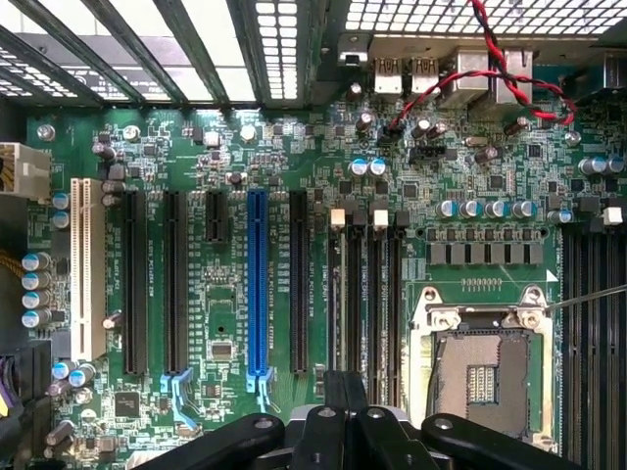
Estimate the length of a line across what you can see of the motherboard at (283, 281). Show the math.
True size ≈ 27.2 cm
Endpoints: (27, 291), (563, 271)
Apparent size = √((563 − 27)² + (291 − 271)²) = 536 px
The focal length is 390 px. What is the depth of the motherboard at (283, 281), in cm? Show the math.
Distance = focal length × true size / apparent size = 390 × 27.2 / 536 = 19.8 cm
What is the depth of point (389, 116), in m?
0.199
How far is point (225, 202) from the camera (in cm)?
19.2
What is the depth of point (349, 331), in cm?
19.8
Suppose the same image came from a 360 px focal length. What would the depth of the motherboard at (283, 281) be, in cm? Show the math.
Distance = focal length × true size / apparent size = 360 × 27.2 / 536 = 18.3 cm
